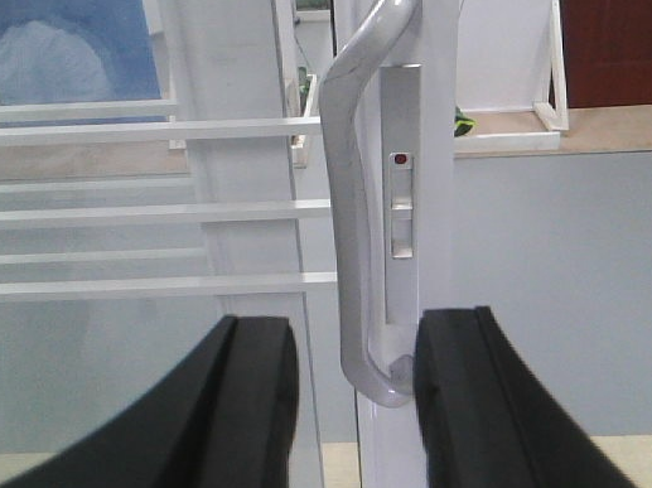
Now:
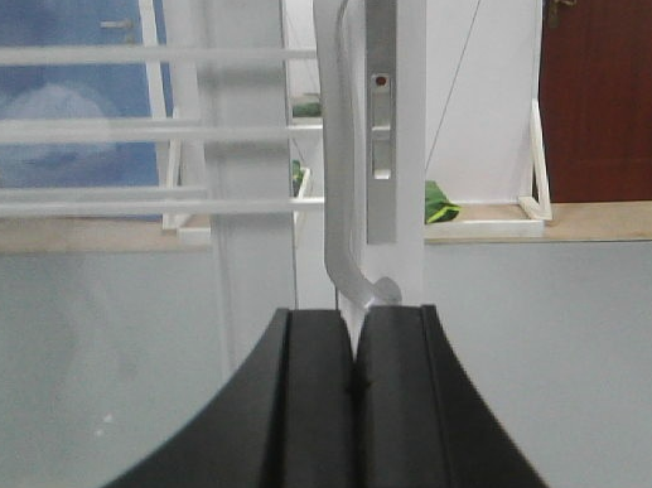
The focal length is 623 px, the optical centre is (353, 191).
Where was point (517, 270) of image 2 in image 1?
[532, 187]
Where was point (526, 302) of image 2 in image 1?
[540, 223]
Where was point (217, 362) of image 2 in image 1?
hidden
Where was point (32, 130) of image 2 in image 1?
[4, 206]
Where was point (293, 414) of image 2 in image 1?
on the gripper
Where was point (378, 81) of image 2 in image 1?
[398, 159]
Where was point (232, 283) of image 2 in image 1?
hidden
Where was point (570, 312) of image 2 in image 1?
[585, 233]
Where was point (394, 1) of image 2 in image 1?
[417, 70]
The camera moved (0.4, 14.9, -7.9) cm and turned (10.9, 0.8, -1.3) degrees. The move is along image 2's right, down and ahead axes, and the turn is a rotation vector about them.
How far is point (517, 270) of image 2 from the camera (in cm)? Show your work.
Same point in image 1: (532, 187)
Lens distortion: small
Corrected for the turn = (532, 187) rotated by (-10.9, -0.8, 1.3) degrees = (524, 311)
Shift in y = 311 - 270 = 41 px
Pixels from centre = 311 - 191 = 120 px
Depth = (focal length * move down - pixels from centre * move ahead) / shift = (623 * 14.9 - 120 * (-7.9)) / 41 = (9282.7 - (-948)) / 41 = 10230.7 / 41 = 249.5 cm
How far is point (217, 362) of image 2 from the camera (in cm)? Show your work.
Same point in image 1: hidden, so can't triangulate
Estimated depth ~ 58.6 cm
